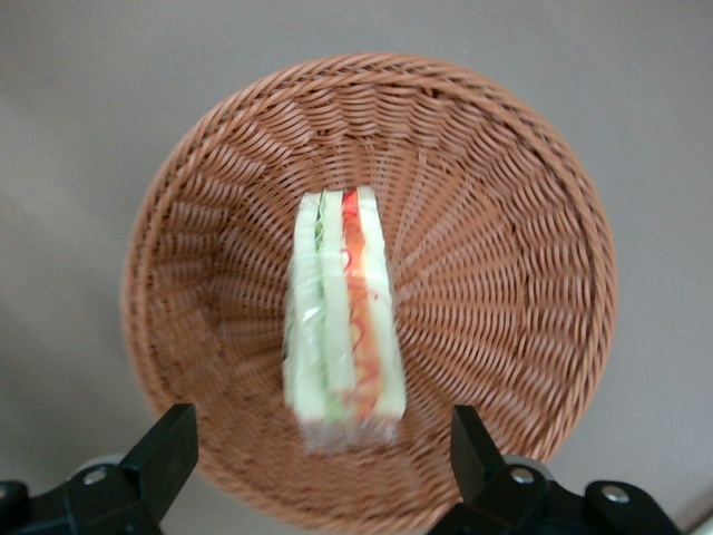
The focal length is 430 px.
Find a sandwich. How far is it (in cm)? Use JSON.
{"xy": [340, 323], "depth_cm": 20.3}
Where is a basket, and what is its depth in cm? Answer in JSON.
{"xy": [501, 279], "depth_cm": 29.9}
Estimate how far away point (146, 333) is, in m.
0.257
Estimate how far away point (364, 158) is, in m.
0.285
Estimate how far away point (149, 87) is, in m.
0.285
